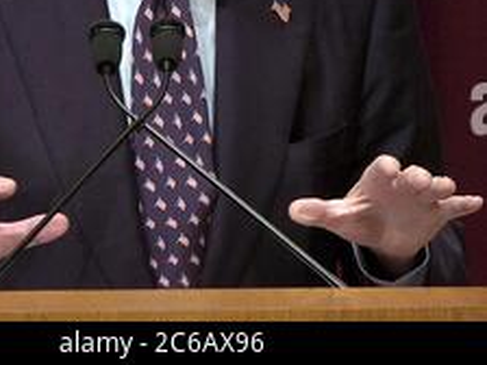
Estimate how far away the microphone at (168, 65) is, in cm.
777.5
